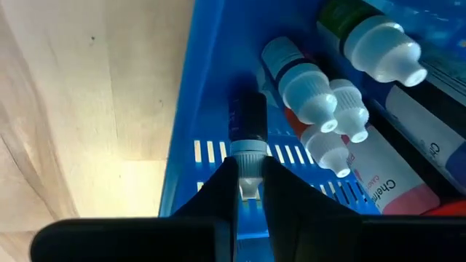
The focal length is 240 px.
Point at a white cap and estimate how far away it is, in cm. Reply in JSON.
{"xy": [324, 145], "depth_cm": 10.4}
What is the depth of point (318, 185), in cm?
13.6
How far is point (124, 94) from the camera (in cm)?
11.1
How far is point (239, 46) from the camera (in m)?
0.104
